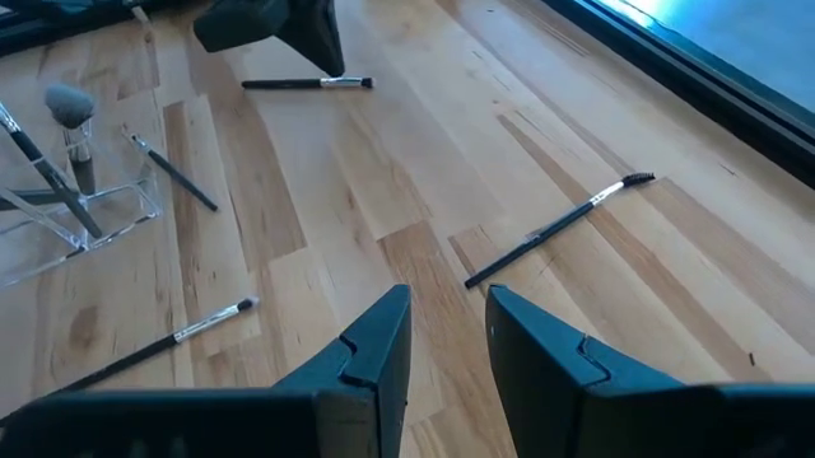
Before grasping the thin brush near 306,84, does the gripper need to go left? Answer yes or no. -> Yes
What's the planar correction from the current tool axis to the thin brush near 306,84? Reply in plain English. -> In the gripper frame, pointing the fingers straight at the thin brush near 306,84 calls for a shift of 11.8 cm to the left and 4.8 cm up.
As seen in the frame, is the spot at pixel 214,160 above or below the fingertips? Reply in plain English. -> The spot at pixel 214,160 appears above the fingertips in the frame.
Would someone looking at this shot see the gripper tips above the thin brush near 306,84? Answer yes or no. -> No.
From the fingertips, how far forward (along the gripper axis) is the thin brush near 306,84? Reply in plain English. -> The gripper's remaining advance to be level with the thin brush near 306,84 is 32.4 cm.
